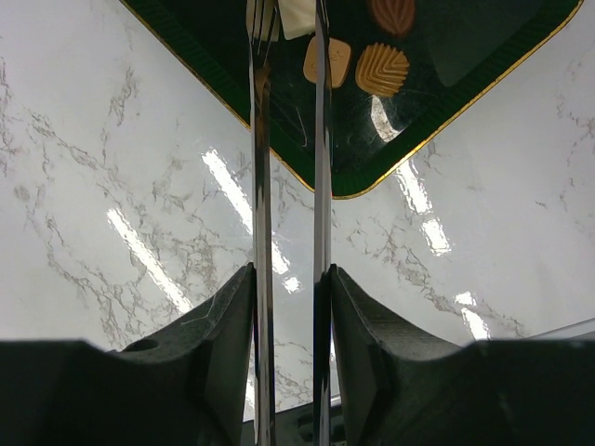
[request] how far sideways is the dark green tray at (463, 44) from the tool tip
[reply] right by 0.098m
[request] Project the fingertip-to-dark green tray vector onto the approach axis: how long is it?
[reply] about 0.130m
